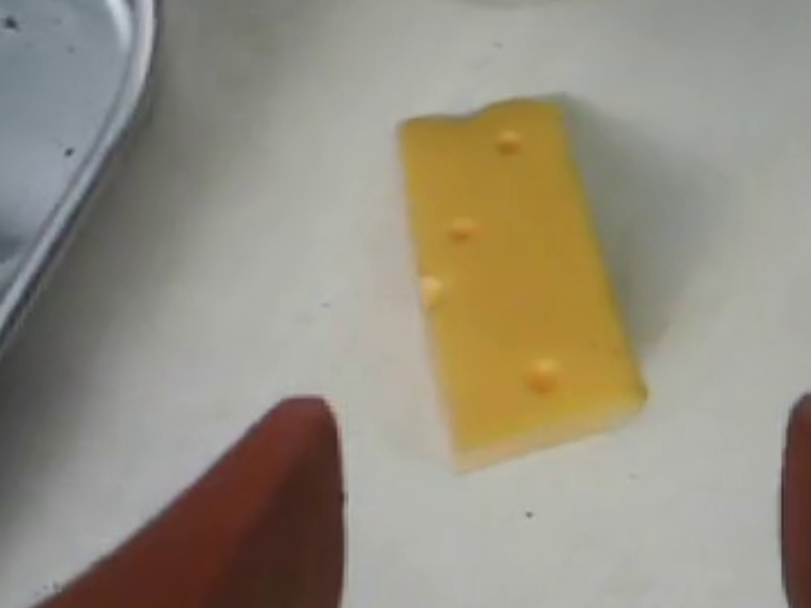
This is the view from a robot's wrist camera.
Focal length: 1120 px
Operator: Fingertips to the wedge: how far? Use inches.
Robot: 2.9 inches
